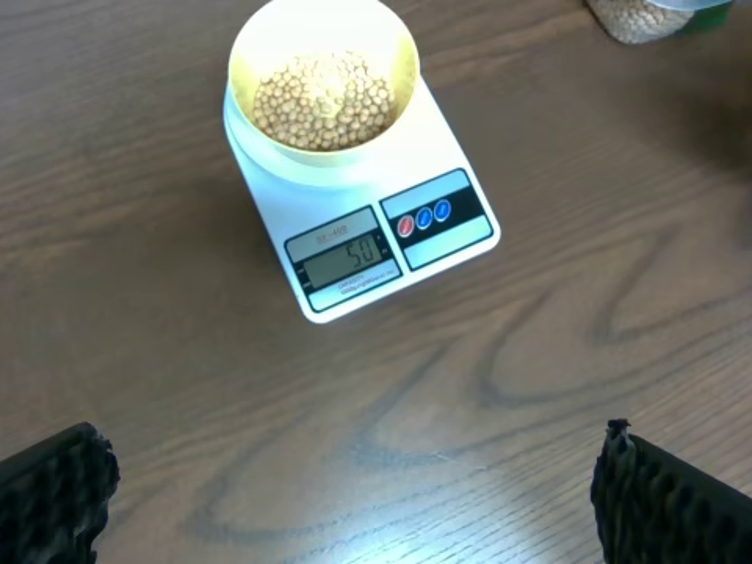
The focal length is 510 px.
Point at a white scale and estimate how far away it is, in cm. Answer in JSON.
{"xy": [378, 221], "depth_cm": 35.7}
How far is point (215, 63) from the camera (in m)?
0.408
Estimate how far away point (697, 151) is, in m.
0.398
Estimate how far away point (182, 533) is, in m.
0.324
